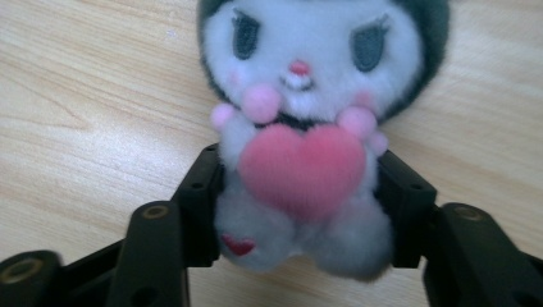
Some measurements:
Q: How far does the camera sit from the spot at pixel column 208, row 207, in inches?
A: 2.9
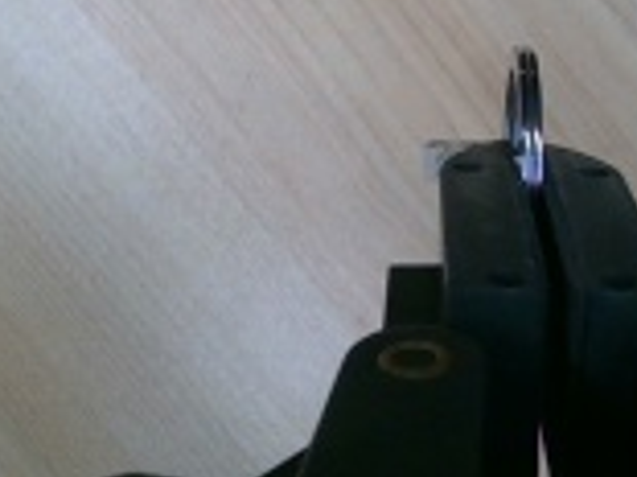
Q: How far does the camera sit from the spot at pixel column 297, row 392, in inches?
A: 8.4
